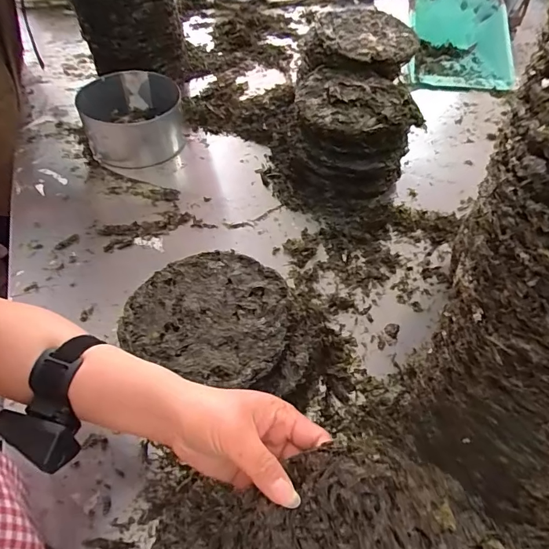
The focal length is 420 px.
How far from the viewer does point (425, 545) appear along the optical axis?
0.768 feet

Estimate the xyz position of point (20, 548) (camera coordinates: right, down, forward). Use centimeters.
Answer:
(-15.5, 16.7, 25.5)

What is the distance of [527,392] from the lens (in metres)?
0.267

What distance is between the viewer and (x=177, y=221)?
2.305 ft

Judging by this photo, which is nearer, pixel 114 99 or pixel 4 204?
pixel 114 99

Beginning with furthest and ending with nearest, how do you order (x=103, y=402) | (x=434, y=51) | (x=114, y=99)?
(x=434, y=51) > (x=114, y=99) > (x=103, y=402)

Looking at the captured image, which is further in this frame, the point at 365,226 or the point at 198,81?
the point at 198,81

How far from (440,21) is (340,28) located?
437 mm

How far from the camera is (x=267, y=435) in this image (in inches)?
12.18

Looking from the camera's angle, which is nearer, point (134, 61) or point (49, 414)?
point (49, 414)

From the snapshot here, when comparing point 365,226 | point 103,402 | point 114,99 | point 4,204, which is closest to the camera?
point 103,402

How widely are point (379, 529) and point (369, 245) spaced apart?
48.3 cm

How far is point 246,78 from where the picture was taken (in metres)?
1.031

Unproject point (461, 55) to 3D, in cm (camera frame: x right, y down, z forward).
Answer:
(50.5, -59.0, 113.0)

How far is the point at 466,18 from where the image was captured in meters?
1.103

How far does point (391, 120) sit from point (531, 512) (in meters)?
0.574

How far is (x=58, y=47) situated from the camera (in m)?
1.148

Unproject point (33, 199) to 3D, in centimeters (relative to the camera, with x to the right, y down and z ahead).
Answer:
(-42.5, -13.2, 73.8)

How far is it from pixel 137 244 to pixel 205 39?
2.587 feet

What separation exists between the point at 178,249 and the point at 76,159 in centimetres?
32.7

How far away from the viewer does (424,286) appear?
0.635m

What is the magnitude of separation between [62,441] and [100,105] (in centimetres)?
73.5

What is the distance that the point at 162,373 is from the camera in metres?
0.338
